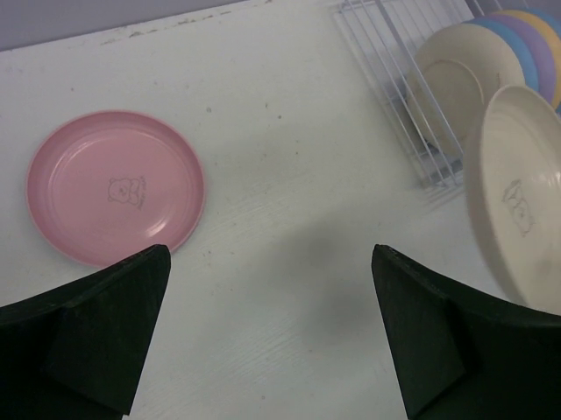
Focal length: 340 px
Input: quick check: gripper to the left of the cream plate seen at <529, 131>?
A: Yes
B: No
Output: A
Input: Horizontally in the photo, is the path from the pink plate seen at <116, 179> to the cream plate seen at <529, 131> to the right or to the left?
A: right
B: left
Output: A
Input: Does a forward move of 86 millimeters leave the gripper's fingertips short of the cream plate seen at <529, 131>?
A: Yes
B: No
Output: A
